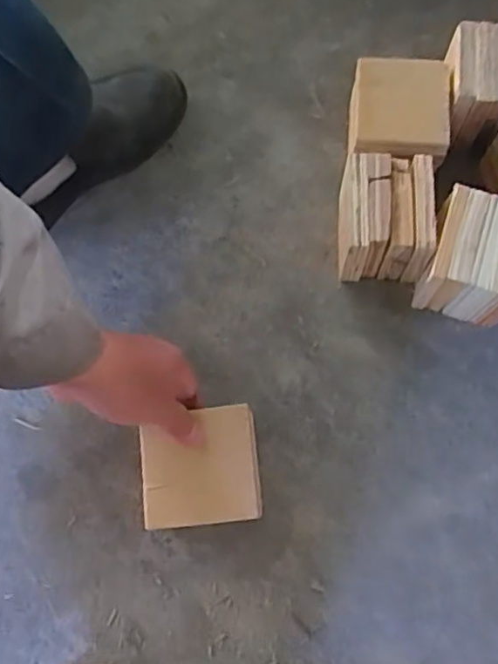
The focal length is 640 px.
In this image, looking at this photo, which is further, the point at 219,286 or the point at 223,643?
the point at 219,286

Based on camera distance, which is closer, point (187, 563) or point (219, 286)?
point (187, 563)

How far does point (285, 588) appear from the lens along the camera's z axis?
57.3 centimetres

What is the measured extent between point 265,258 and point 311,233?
0.183ft

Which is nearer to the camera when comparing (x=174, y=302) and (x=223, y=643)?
(x=223, y=643)

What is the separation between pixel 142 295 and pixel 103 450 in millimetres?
157

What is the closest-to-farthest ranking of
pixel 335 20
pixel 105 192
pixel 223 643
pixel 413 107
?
1. pixel 223 643
2. pixel 413 107
3. pixel 105 192
4. pixel 335 20

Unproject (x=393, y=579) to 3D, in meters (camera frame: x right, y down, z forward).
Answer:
(0.128, 0.219, 0.571)

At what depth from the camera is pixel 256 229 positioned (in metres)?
0.665

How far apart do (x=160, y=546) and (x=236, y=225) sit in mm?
323

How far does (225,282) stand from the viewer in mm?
650

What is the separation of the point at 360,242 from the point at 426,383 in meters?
0.156

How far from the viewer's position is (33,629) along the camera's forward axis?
1.878 ft

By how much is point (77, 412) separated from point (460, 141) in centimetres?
47.7

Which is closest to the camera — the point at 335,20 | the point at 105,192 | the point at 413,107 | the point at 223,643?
the point at 223,643

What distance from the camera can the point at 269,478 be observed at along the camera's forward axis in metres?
0.600

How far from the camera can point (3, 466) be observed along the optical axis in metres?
0.607

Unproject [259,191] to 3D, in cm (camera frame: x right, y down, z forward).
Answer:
(1.1, -15.1, 68.3)

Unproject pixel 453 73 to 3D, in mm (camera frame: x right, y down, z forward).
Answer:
(203, -256, 629)

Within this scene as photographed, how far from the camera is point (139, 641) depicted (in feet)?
1.864

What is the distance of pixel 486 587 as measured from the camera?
1.862 feet

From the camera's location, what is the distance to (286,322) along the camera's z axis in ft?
2.091

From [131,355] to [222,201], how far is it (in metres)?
0.280
